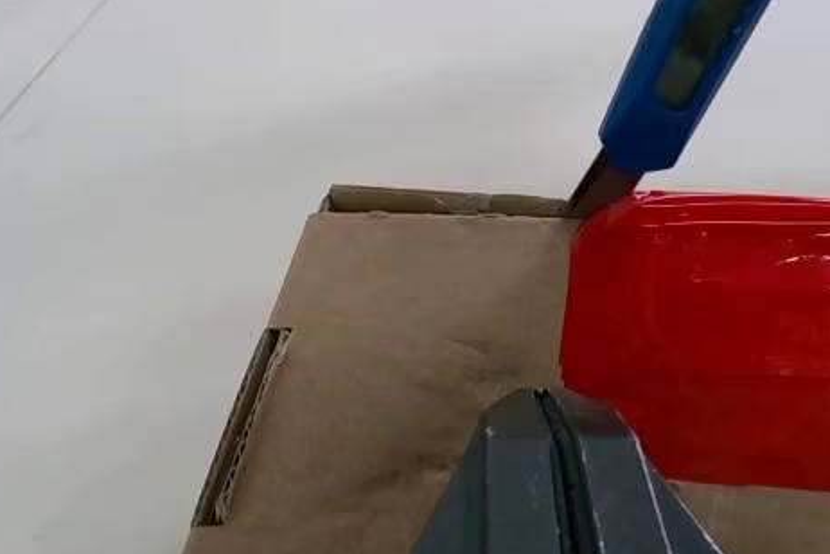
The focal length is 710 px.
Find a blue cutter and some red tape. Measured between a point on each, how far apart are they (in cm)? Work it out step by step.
Blue cutter: pixel (696, 51), depth ≈ 10.0 cm
Red tape: pixel (723, 335), depth ≈ 11.5 cm
Offset in the image plane ≈ 4.1 cm
Depth offset = 11.5 − 10.0 = 1.5 cm
Distance = √(offset in the image plane² + depth offset²) = √(4.1² + 1.5²) = 4.4 cm
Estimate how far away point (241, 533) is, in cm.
9.8
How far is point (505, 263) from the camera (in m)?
0.125
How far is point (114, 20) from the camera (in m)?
0.273
